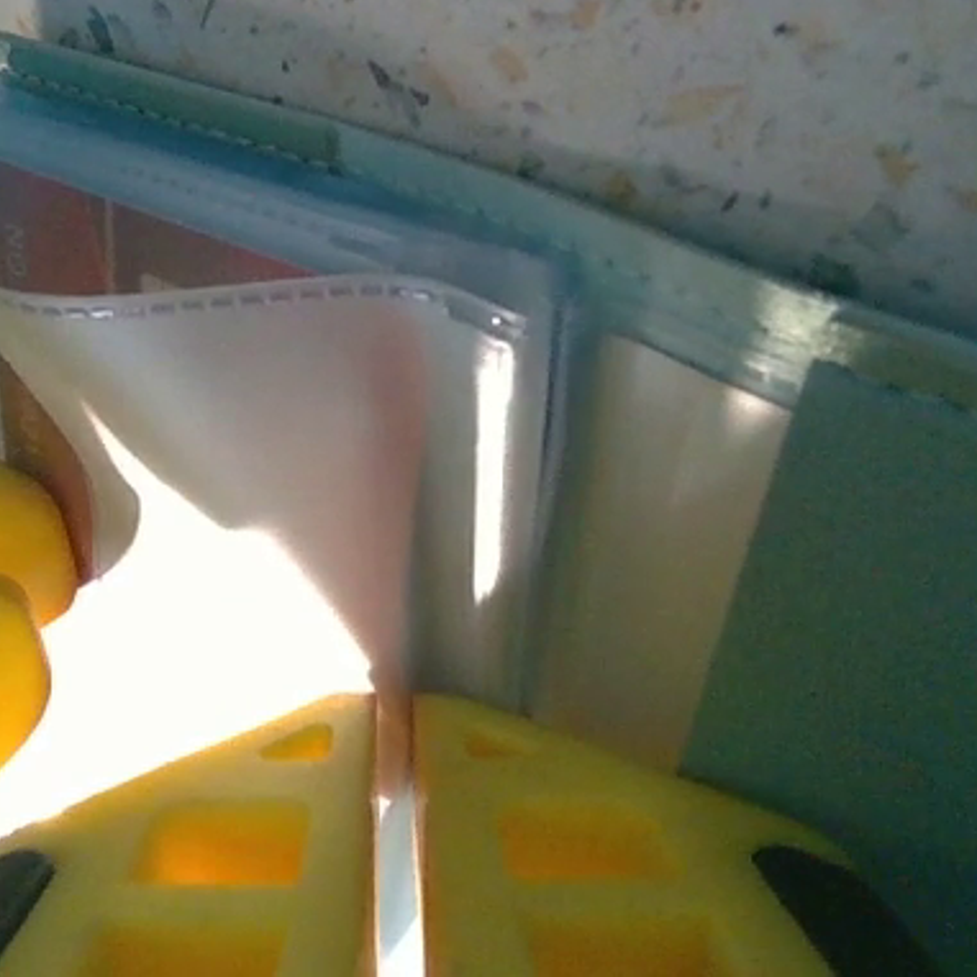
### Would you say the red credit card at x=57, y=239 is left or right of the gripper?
Left

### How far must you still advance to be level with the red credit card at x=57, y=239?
Around 0.032 metres

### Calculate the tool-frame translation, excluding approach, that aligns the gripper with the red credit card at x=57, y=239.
Left 0.036 metres, then up 0.038 metres

